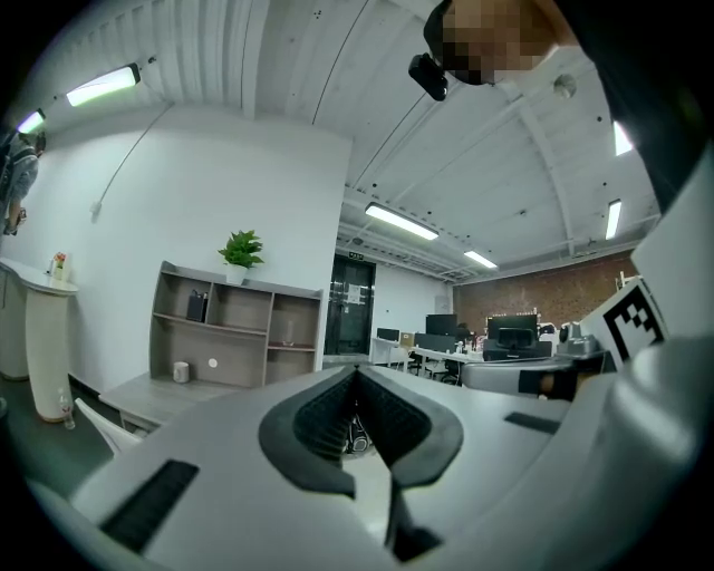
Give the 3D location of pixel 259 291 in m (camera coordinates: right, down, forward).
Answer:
(-0.503, 0.037, 0.810)

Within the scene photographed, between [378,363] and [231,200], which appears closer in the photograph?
[231,200]

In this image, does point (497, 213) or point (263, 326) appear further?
point (497, 213)

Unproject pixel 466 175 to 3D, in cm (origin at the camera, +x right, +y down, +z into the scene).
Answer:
(134.1, -131.6, 159.5)

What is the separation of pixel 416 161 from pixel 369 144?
21.86 inches

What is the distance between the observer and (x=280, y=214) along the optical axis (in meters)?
0.98

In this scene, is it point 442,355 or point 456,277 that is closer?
point 442,355

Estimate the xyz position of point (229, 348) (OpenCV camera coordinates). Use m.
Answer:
(-0.683, 0.348, 0.752)

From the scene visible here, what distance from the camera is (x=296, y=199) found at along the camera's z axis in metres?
1.04

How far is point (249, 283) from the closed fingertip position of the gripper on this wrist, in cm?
94.7

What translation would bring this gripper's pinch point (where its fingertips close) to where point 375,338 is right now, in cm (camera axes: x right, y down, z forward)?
(45.0, 119.3, 363.9)

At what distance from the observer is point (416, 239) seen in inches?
128.33

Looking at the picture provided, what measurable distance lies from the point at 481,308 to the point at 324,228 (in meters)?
5.23

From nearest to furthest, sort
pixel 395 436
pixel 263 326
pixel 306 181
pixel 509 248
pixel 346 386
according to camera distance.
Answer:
pixel 395 436
pixel 346 386
pixel 263 326
pixel 306 181
pixel 509 248

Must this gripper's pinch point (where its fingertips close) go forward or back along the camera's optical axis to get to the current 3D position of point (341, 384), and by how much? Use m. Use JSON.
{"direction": "back", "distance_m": 0.023}

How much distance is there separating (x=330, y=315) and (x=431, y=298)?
3.14 metres

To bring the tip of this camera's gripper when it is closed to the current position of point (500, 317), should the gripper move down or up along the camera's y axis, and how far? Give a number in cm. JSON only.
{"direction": "down", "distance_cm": 34.5}

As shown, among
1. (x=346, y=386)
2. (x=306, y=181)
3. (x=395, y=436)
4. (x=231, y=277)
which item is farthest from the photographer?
(x=306, y=181)

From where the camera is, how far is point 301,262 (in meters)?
1.00

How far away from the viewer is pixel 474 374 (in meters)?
0.12

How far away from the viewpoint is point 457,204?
2.12m

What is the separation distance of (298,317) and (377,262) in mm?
3625

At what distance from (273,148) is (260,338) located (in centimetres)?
136.4

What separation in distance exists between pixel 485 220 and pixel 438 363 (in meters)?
3.33

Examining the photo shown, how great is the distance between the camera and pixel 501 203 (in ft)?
6.04

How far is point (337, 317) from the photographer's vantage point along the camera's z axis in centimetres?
389.0

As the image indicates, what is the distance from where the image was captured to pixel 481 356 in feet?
5.50
